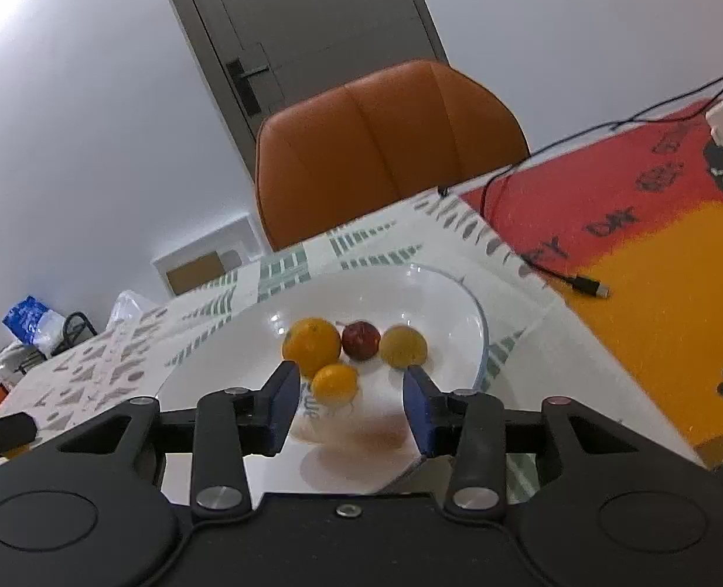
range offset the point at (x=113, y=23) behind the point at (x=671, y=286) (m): 1.05
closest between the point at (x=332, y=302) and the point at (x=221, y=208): point at (x=332, y=302)
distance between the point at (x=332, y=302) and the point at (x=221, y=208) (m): 1.51
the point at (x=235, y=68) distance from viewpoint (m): 1.45
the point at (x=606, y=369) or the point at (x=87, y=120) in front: point at (x=606, y=369)
